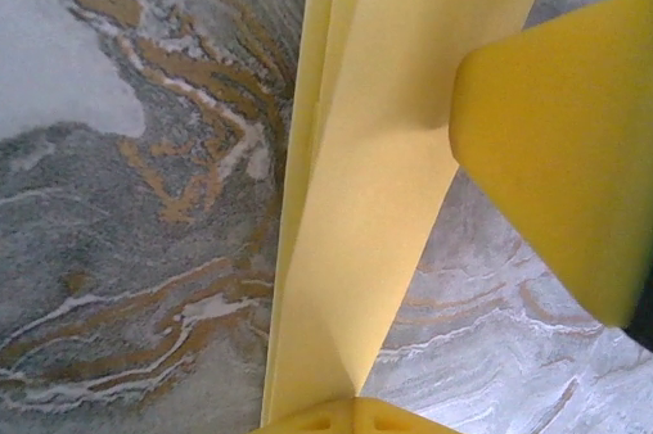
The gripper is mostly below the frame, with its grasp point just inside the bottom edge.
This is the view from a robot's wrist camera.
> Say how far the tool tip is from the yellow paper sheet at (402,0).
~7.3cm
